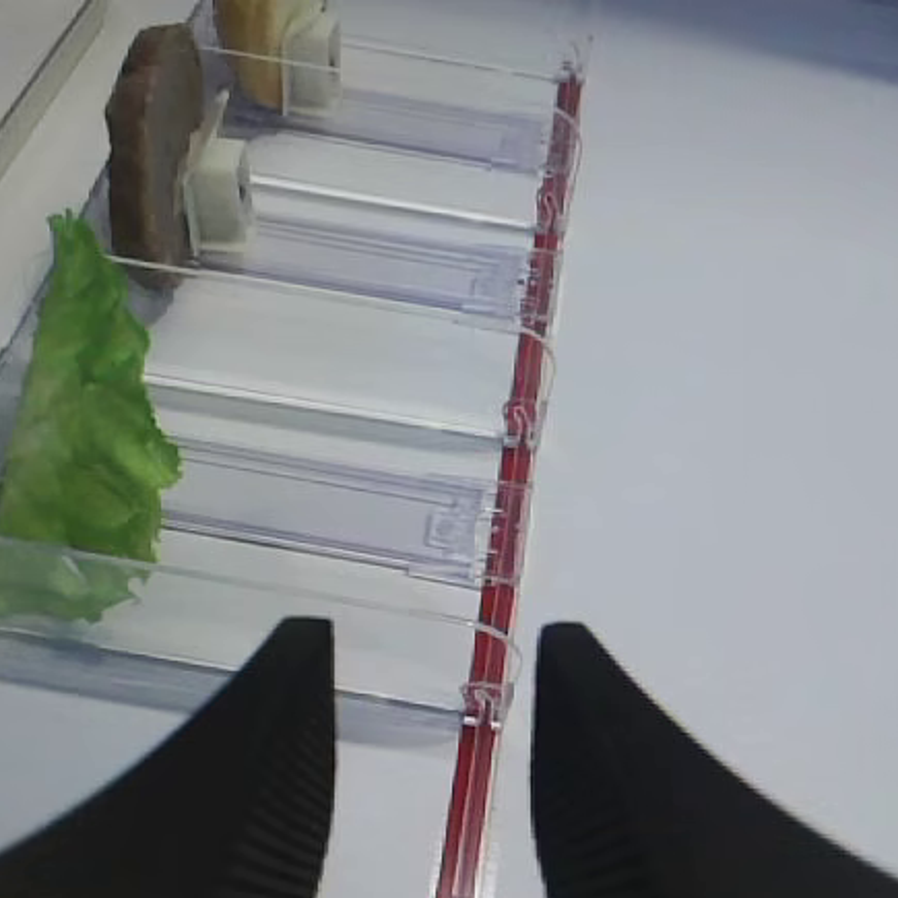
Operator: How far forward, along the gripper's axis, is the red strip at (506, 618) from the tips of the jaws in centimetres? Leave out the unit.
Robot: 17.3
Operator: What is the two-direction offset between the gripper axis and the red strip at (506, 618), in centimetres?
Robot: 2.0 right, then 9.4 down
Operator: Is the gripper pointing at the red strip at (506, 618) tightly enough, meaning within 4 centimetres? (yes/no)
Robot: no
